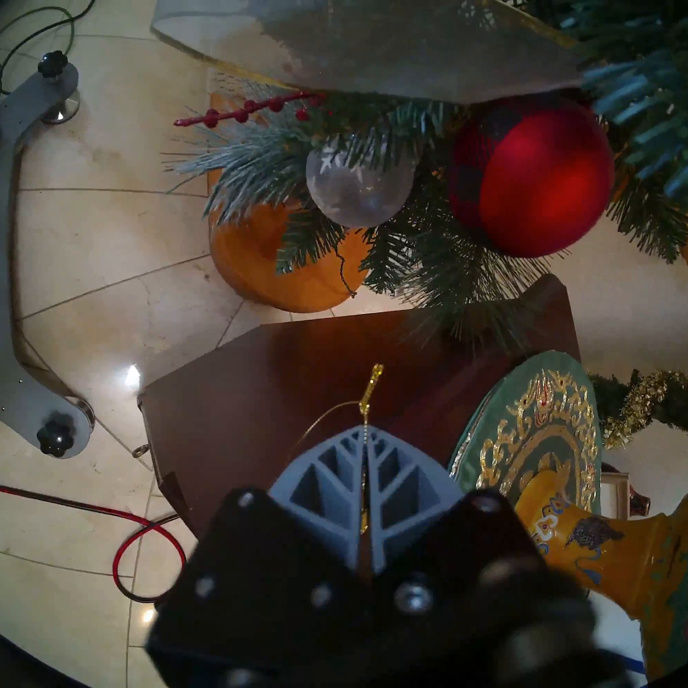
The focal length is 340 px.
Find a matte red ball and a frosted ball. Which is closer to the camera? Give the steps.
Matte red ball: pixel (536, 178), depth ~ 13.0 cm
Frosted ball: pixel (358, 188), depth ~ 22.5 cm
Depths: 13.0 < 22.5
Answer: matte red ball
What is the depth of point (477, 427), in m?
0.176
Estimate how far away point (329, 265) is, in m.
0.673
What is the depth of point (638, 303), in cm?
69.9
